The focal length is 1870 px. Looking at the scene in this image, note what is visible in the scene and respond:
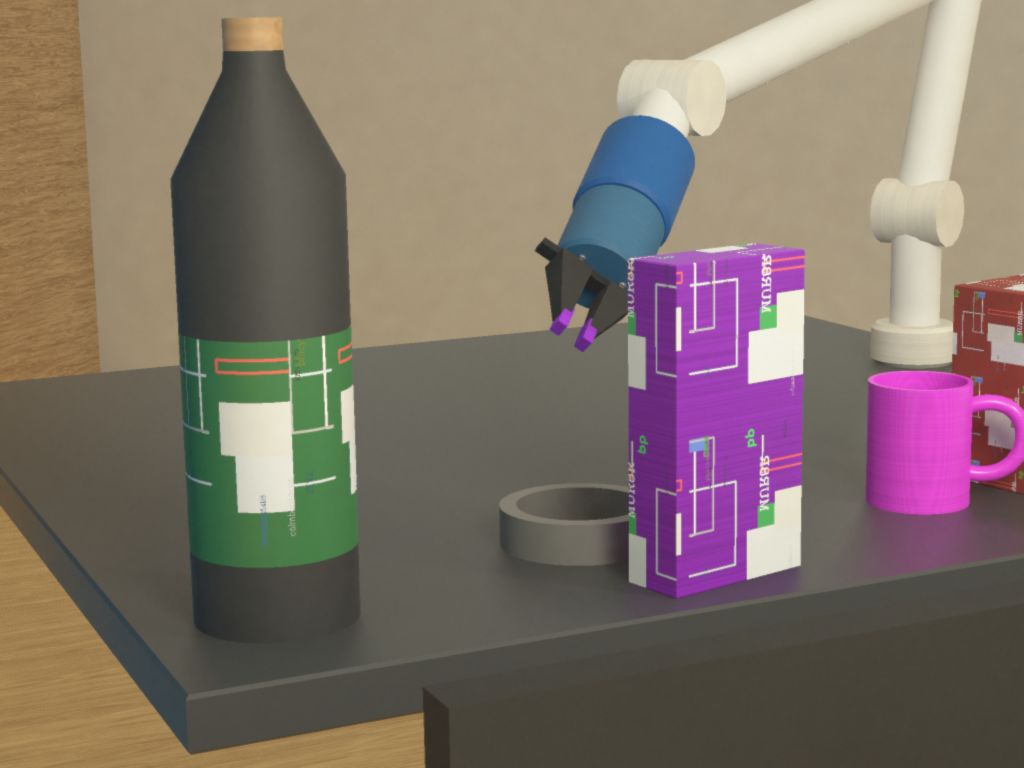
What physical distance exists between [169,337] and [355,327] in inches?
22.89

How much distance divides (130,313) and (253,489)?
4.51 metres

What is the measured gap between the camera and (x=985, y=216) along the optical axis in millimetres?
4496

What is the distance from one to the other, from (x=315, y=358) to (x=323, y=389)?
0.02 meters

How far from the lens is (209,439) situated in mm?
933

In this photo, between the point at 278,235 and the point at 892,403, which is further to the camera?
the point at 892,403

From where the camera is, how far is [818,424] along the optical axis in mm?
1416

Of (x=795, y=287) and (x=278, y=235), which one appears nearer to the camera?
(x=278, y=235)

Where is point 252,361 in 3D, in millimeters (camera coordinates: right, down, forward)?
(-128, -11, 917)

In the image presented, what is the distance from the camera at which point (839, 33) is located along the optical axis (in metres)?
1.51

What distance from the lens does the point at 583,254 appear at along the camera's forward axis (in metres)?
1.27

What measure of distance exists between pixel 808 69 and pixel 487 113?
846 mm

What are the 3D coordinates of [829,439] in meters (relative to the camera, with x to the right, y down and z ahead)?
(0.233, 0.041, 1.367)

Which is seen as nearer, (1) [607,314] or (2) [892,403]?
(2) [892,403]

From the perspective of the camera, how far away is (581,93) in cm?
477.0

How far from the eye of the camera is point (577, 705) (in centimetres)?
55.5

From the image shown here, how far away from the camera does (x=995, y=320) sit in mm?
1204

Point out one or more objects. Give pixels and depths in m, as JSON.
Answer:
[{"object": "mug", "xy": [929, 441], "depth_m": 1.154}]
